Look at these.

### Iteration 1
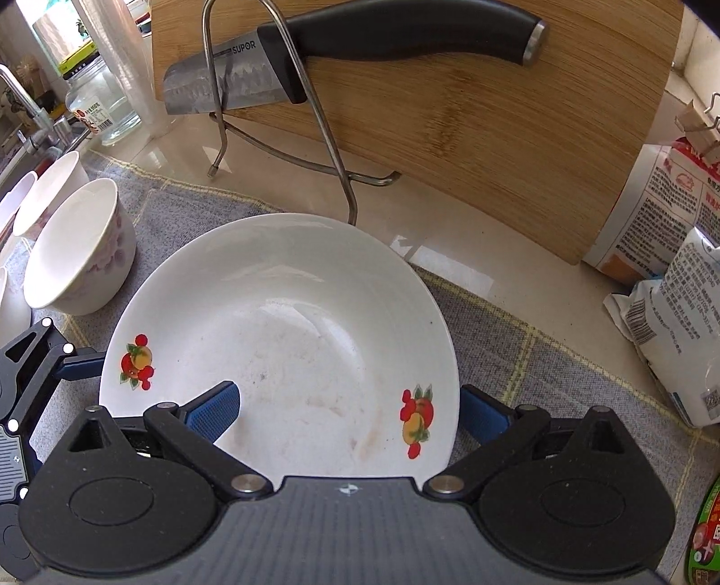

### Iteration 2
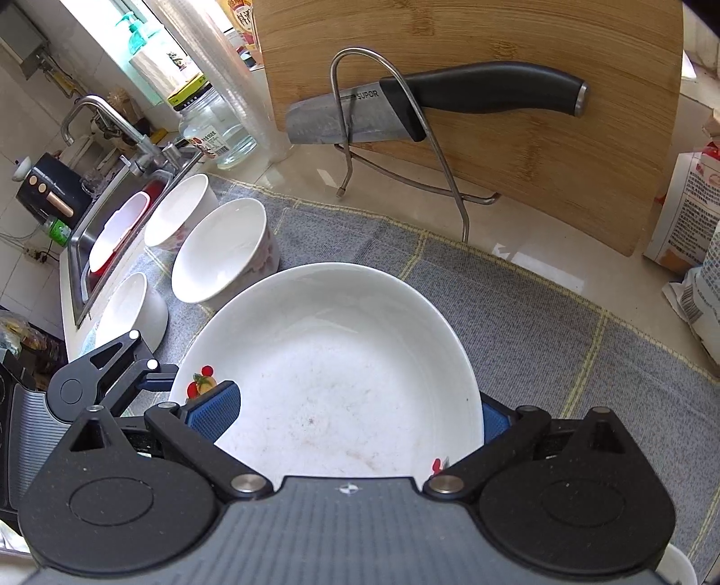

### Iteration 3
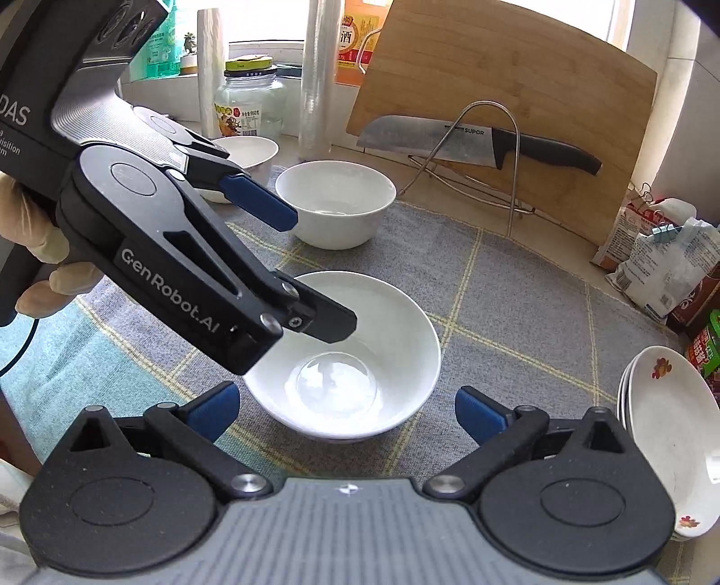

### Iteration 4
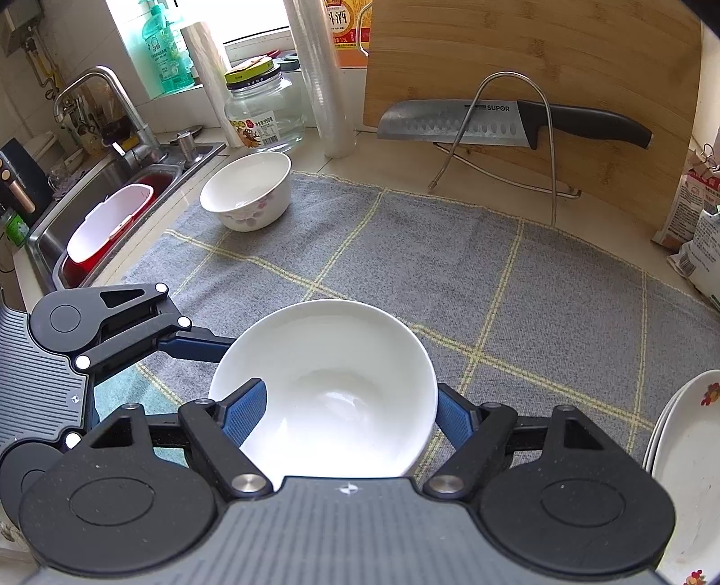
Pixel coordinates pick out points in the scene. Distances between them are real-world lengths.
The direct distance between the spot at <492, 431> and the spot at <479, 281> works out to 224mm.
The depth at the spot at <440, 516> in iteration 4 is 47mm.
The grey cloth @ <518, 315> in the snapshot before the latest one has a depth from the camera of 283mm.
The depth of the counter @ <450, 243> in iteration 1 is 187mm.
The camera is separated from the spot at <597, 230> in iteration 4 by 282mm.
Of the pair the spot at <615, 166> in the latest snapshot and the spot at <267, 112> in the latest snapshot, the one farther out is the spot at <267, 112> in the latest snapshot.
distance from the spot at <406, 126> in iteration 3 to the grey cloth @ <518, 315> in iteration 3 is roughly 257mm
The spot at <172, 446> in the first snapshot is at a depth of 67mm.
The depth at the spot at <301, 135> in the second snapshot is 309mm.
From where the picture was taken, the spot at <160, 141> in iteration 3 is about 118mm away.
